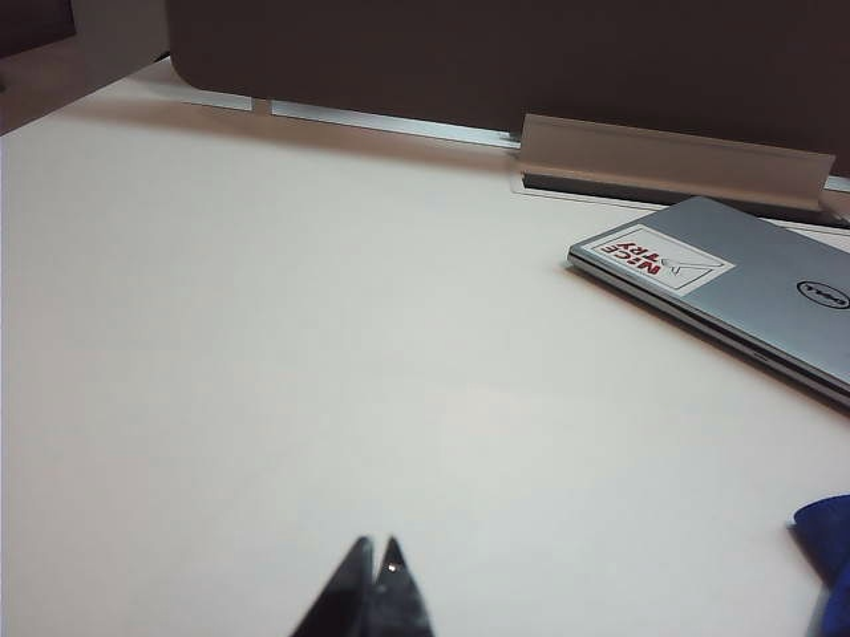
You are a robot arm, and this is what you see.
Query: If this photo were flipped upside down, would the blue rag at (821, 523) appear above the white-and-red sticker at (662, 259)?
Result: yes
Query: Is it false that the white-and-red sticker at (662, 259) is closer to the camera than the blue rag at (821, 523)?
Result: yes
